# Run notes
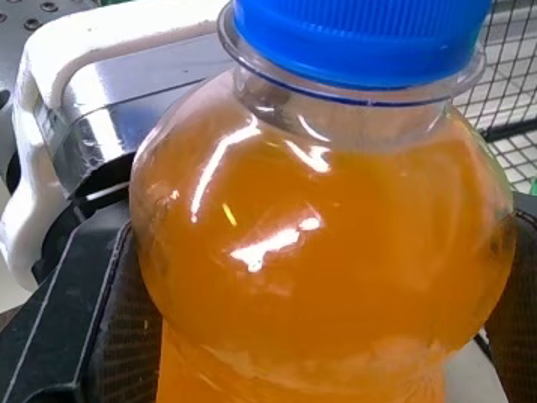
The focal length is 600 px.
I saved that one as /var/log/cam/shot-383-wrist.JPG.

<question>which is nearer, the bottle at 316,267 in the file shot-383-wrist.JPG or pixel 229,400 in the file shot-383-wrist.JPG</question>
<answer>bottle at 316,267 in the file shot-383-wrist.JPG</answer>
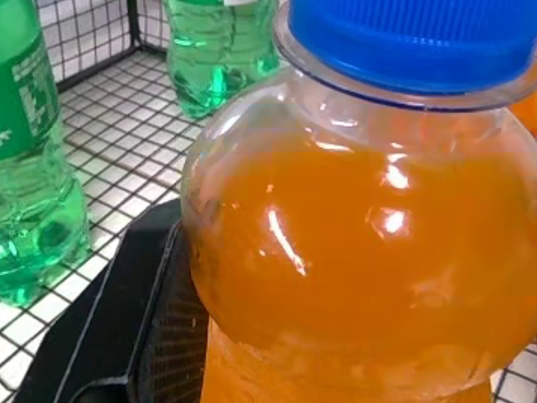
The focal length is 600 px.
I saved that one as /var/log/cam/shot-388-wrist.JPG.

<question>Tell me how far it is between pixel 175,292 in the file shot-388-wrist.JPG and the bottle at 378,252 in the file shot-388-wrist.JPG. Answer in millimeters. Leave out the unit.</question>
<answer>25</answer>
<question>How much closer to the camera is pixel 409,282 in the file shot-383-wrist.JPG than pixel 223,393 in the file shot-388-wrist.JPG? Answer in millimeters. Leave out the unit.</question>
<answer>25</answer>
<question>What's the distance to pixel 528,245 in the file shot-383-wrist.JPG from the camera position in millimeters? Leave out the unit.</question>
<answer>78</answer>
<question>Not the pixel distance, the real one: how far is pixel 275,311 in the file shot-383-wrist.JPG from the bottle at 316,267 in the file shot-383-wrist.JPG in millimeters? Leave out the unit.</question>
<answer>7</answer>
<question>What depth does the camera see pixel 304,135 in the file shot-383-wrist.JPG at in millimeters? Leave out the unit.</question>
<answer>70</answer>
